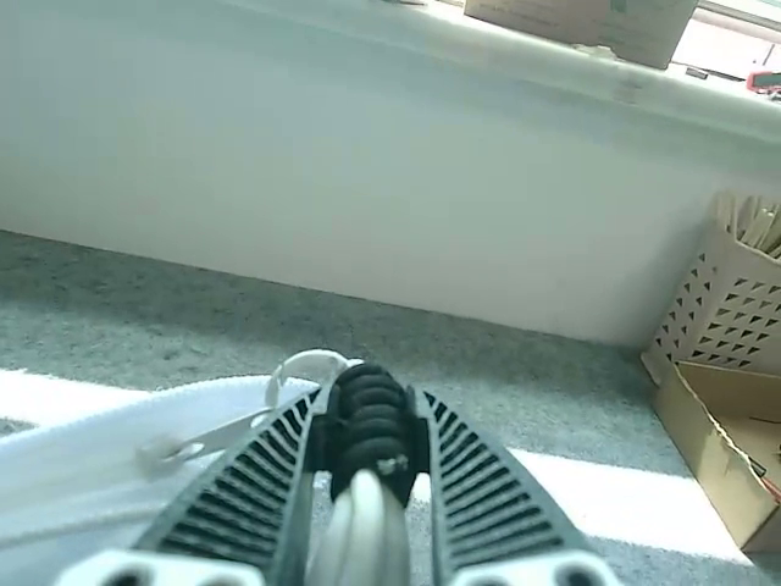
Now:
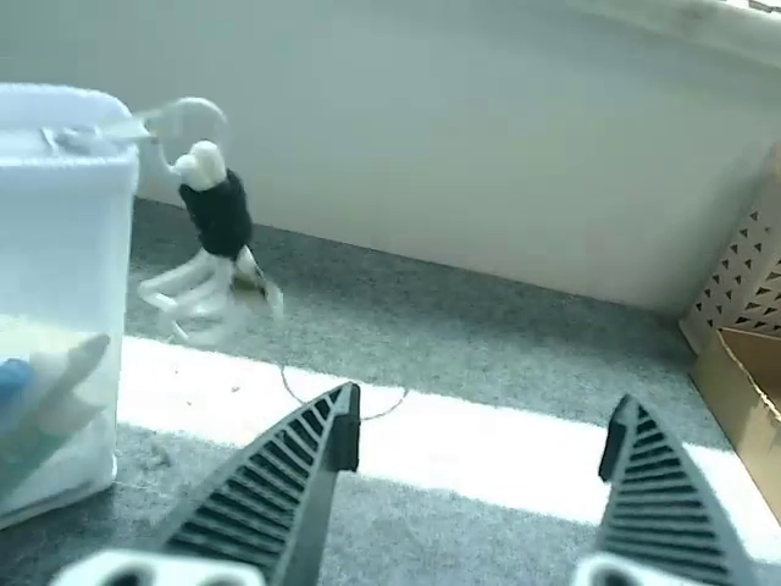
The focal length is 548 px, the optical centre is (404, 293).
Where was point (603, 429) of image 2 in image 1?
[571, 460]
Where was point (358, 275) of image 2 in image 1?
[337, 321]
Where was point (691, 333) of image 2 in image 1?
[652, 367]
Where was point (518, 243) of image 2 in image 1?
[487, 287]
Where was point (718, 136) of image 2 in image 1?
[663, 185]
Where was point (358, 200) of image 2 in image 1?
[336, 251]
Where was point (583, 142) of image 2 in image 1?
[542, 194]
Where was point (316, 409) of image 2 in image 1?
on the gripper
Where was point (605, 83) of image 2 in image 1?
[558, 142]
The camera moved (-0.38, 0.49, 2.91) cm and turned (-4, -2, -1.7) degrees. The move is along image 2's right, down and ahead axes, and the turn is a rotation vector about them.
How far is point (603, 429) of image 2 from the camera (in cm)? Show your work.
In image 1: (571, 460)
Lens distortion: small
With the camera's turn undone = (571, 460) rotated by (4, 2, 1.7) degrees = (584, 426)
Disparity in x = 584 - 603 = -19 px
Pixels from centre = 584 - 404 = 180 px
Depth = (focal length * move right - pixels from centre * move ahead) / disparity = (548 * (-0.38) - 180 * 2.91) / (-19) = (-208.24 - 523.8) / (-19) = -732.04 / (-19) = 38.5 cm
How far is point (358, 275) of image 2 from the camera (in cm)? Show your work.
In image 1: (337, 321)
Lens distortion: small
With the camera's turn undone = (337, 321) rotated by (4, 2, 1.7) degrees = (356, 281)
Disparity in y = 281 - 275 = 6 px, too small to triangulate
Estimated depth ≈ 47.8 cm
